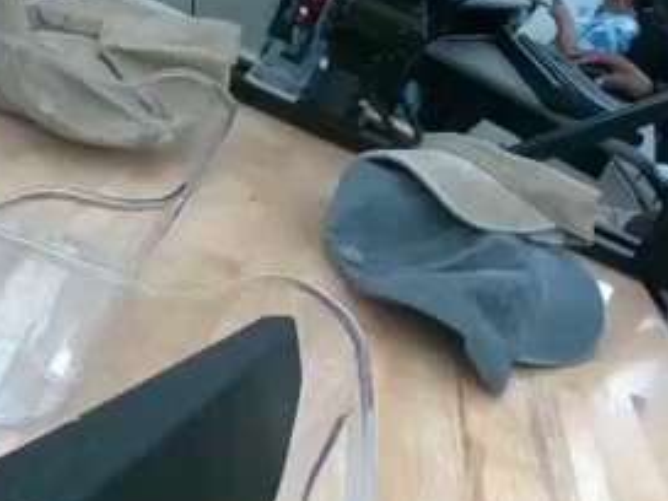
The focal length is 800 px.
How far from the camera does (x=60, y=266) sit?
42.5cm

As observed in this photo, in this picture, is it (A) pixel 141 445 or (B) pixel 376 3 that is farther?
(B) pixel 376 3

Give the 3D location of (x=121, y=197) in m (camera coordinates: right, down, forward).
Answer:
(-0.123, -0.033, 0.506)

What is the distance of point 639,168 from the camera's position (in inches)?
33.63

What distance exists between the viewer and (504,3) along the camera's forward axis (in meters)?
1.26

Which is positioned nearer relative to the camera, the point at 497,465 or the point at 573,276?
the point at 497,465

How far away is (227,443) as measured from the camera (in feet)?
0.29

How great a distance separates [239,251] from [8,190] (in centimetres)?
12.8

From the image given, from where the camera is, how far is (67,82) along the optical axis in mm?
560

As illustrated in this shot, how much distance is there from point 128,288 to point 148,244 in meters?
0.05

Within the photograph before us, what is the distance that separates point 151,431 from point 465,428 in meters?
0.38

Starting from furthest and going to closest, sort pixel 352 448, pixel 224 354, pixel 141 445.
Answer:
pixel 352 448 → pixel 224 354 → pixel 141 445

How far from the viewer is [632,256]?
0.80 metres

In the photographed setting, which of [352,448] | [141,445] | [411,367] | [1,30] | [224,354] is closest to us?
[141,445]

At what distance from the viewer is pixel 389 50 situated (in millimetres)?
729

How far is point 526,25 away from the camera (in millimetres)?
1360

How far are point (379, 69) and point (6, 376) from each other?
488 millimetres

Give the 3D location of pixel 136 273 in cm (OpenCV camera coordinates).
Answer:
(-10.1, 1.1, 44.7)

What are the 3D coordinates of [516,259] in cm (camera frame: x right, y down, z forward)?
(13.2, 0.6, 56.1)

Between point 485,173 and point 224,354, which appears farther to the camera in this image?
point 485,173

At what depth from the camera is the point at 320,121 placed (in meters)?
0.75

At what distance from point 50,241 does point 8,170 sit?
0.07 metres
